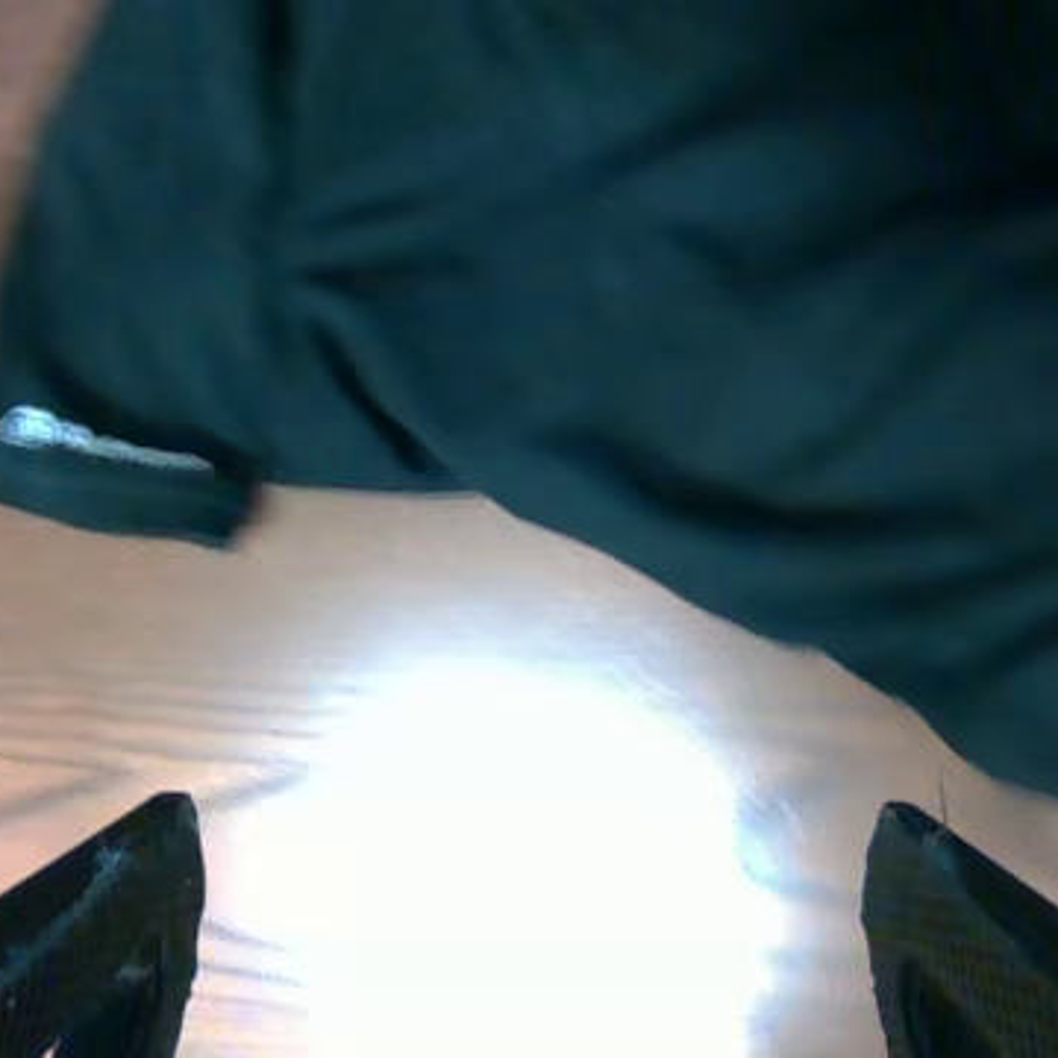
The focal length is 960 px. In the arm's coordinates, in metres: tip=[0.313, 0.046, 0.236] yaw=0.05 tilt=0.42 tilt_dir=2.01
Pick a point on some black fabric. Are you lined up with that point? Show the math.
Black fabric: pixel (938, 318)
Going straight down, the gripper lands at: (655, 599)
Error right in the picture ≈ 0.093 m
Error up in the picture ≈ 0.095 m
Picture right, in the arm's axes = (cos(yaw), sin(yaw)) = (cos(0.05), sin(0.05)) = (0.999, 0.050)
Picture up, in the arm's axes = (-sin(yaw), cos(yaw)) = (-0.050, 0.999)
Move = error right * picture right + error up * picture up = 0.093 * (0.999, 0.050) + 0.095 * (-0.050, 0.999) = (0.088, 0.100) m
Goal = tip + move = (0.313, 0.046) + (0.088, 0.100) = (0.401, 0.146) m
Length of the move = sqrt(0.088^2 + 0.100^2) = 0.133 m
Lined up (within 0.02 m)? 0.133 >= 0.02, so no
